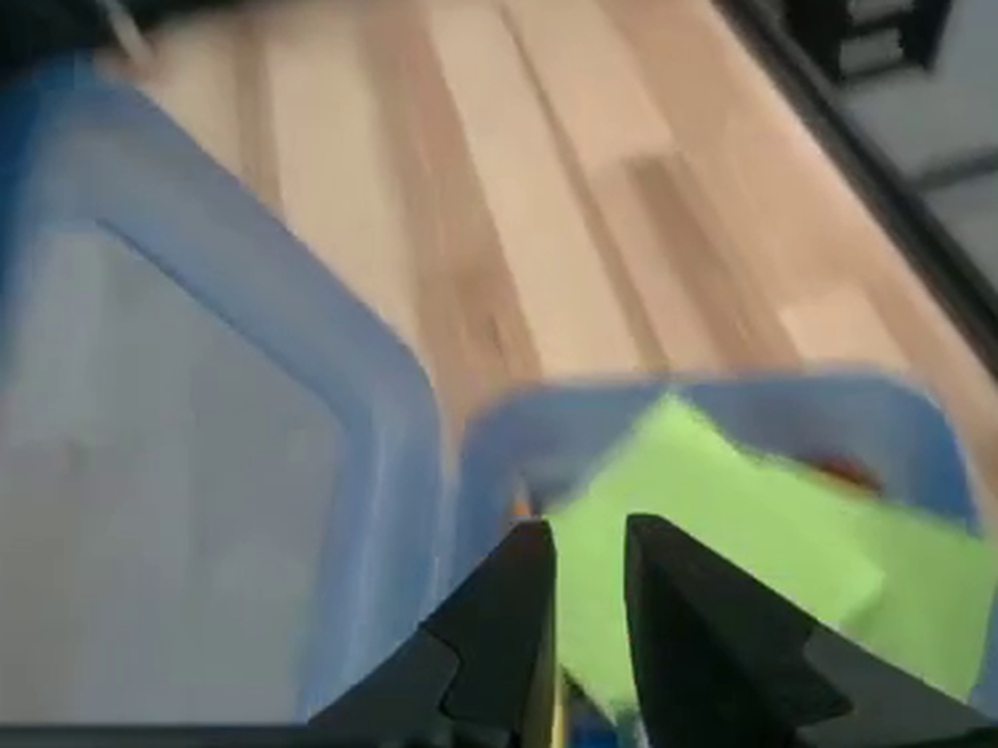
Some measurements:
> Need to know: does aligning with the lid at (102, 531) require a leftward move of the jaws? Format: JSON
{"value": true}
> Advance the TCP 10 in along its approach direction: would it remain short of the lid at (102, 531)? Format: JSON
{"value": false}
